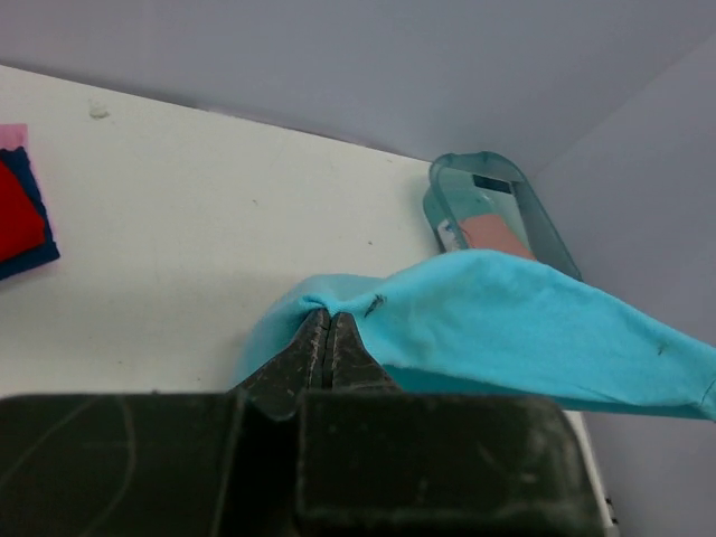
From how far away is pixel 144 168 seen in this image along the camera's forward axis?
25.57 inches

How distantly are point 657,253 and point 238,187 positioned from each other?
708mm

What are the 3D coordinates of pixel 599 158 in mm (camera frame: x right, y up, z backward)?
(488, 224, -851)

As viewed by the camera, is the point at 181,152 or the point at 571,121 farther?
the point at 571,121

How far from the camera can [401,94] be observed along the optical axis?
75.8 centimetres

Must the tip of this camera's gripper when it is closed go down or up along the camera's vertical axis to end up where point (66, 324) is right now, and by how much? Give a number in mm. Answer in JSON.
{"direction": "down", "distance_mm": 46}

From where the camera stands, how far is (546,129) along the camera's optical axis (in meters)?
0.863

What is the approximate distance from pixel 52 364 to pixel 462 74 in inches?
28.62

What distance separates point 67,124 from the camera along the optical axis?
633 millimetres

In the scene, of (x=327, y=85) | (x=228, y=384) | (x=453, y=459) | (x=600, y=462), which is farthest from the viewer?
(x=600, y=462)

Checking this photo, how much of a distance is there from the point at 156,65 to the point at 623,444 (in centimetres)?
99.2

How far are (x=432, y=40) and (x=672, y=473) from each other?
777mm

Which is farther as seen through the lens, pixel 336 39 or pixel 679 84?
pixel 679 84

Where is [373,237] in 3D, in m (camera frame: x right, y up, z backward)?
(0.041, 0.061, -0.769)

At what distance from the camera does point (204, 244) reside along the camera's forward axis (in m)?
0.635

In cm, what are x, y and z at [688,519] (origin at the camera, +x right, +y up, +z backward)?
(52.0, -37.9, -66.9)

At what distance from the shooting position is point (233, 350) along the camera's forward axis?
590mm

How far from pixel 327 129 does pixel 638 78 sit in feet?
1.827

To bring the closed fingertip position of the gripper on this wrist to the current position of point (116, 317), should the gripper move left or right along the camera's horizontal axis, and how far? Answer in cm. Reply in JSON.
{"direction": "left", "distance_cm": 28.8}

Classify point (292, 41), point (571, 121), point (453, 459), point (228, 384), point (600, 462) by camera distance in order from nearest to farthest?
point (453, 459) < point (228, 384) < point (292, 41) < point (600, 462) < point (571, 121)

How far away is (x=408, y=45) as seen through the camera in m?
0.671

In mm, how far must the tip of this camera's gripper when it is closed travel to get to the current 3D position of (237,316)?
489

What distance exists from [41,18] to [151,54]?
0.441 ft

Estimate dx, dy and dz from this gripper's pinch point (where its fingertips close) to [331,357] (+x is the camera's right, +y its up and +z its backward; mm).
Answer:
(1, -3, 48)

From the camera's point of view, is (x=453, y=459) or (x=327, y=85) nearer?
(x=453, y=459)

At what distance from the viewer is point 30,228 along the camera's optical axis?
46.2 cm

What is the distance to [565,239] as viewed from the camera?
0.904m
